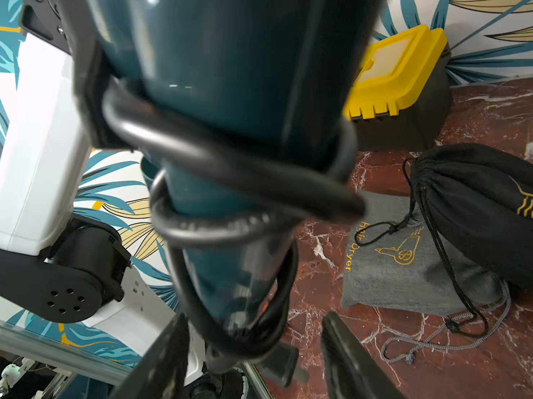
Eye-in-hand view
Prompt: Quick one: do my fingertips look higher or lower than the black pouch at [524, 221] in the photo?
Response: Lower

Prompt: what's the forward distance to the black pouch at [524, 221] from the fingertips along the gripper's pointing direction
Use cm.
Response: 13.6 cm

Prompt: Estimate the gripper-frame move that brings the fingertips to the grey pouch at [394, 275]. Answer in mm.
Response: Right by 191 mm; down by 162 mm; forward by 184 mm

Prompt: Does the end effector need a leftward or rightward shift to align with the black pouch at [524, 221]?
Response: Right

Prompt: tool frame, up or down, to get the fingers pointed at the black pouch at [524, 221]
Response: Down

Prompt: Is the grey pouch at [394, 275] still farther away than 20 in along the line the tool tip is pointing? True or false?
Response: False

